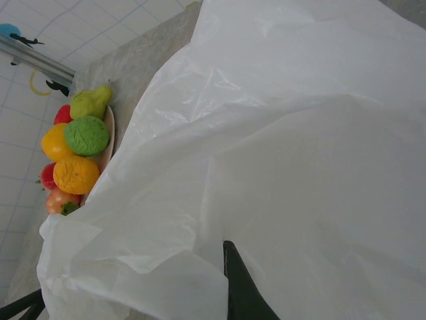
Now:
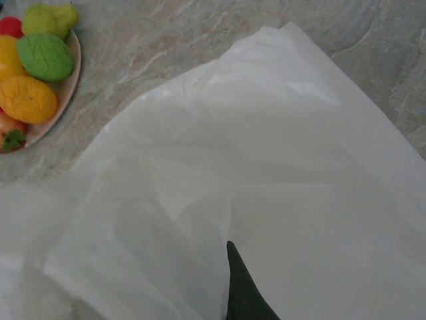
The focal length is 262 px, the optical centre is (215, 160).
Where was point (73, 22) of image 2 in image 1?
[108, 99]
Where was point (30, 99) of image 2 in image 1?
[76, 175]
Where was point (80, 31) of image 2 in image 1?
[115, 104]
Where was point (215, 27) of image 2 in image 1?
hidden
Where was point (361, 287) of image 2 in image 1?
out of view
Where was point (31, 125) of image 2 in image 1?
[83, 194]
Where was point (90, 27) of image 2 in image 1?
[121, 99]
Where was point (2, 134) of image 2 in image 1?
[61, 205]
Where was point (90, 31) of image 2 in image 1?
[121, 102]
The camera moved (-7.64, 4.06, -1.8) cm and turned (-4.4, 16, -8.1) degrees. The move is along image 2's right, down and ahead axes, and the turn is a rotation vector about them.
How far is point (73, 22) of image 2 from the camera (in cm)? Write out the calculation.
Match in image 1: (108, 99)
Lens distortion: small
Without the rotation = (108, 99) rotated by (4.4, -16, 8.1) degrees = (19, 41)
Parallax in x = 19 - 73 = -54 px
Pixels from centre = 19 - 215 = -196 px
Depth = (focal length × move right - pixels from centre × move ahead) / parallax = (262 × (-7.64) - (-196) × (-1.8)) / (-54) = (-2001.68 - 352.8) / (-54) = -2354.48 / (-54) = 43.6 cm
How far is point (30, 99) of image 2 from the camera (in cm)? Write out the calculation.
Match in image 1: (76, 175)
Lens distortion: small
Without the rotation = (76, 175) rotated by (4.4, -16, 8.1) degrees = (-37, 126)
Parallax in x = -37 - 30 = -67 px
Pixels from centre = -37 - 215 = -252 px
Depth = (focal length × move right - pixels from centre × move ahead) / parallax = (262 × (-7.64) - (-252) × (-1.8)) / (-67) = (-2001.68 - 453.6) / (-67) = -2455.28 / (-67) = 36.6 cm
